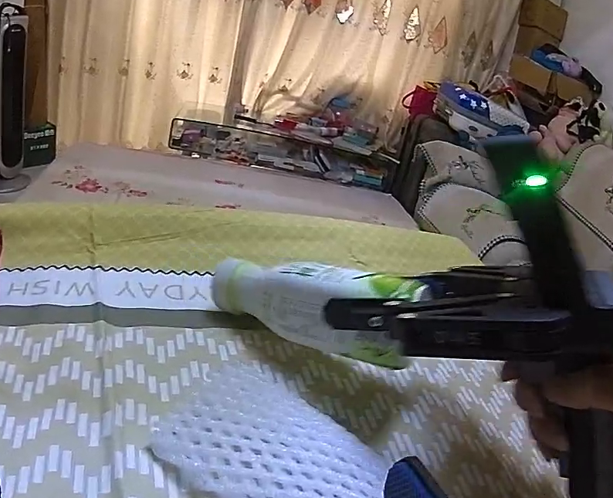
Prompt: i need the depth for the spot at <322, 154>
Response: From the lens, the spot at <322, 154> is about 272.3 centimeters away.

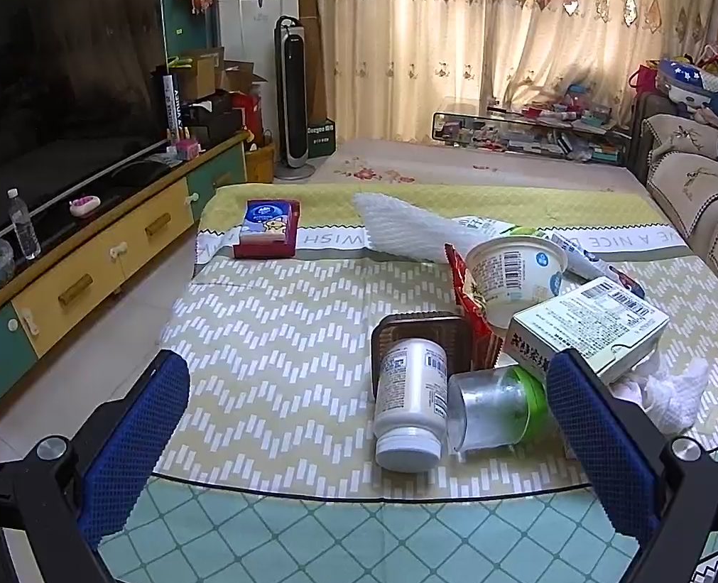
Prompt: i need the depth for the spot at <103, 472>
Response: From the lens, the spot at <103, 472> is about 6.8 centimeters away.

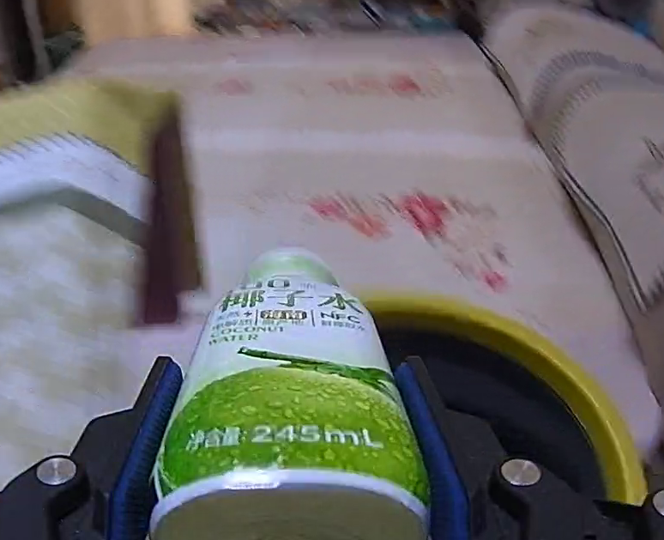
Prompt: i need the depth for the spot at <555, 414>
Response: From the lens, the spot at <555, 414> is about 27.1 centimeters away.

